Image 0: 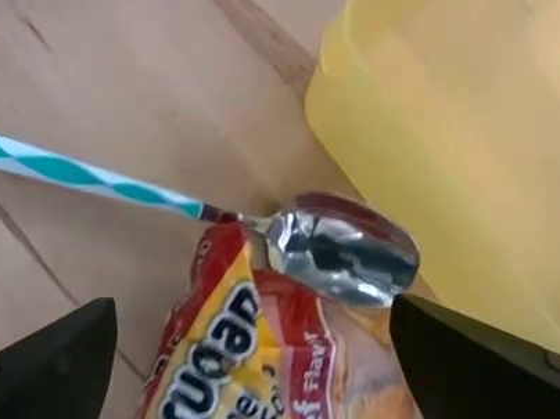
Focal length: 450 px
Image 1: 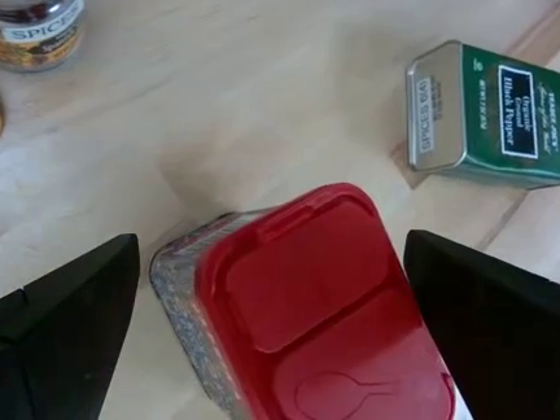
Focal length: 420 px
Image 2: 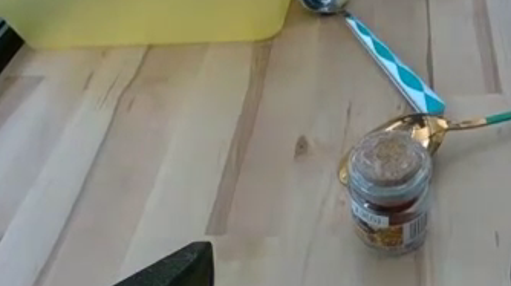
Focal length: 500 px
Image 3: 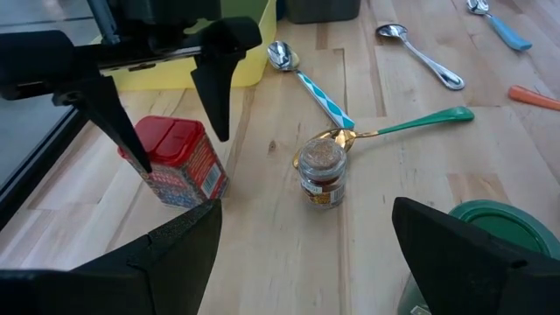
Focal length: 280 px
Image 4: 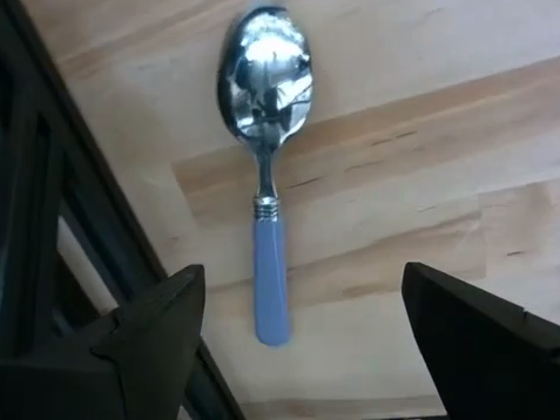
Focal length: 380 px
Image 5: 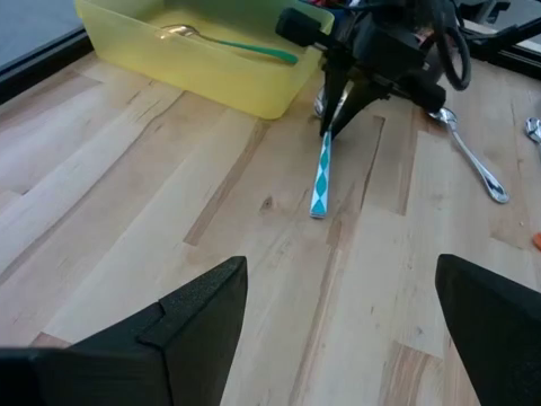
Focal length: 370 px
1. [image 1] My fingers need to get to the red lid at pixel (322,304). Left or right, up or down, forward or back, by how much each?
Right by 0.7 centimeters, down by 0.0 centimeters, back by 2.0 centimeters.
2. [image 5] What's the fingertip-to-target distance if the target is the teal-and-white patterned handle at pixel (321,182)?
24.8 centimeters.
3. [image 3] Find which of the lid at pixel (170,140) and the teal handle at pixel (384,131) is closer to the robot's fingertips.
The lid.
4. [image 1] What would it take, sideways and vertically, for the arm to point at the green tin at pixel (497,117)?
Right by 10.6 centimeters, up by 1.7 centimeters.
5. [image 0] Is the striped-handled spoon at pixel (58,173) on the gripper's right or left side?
Left.
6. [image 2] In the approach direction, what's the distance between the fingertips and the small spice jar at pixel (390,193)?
10.7 centimeters.
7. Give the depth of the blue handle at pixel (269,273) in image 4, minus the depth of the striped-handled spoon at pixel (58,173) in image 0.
2.4 centimeters.
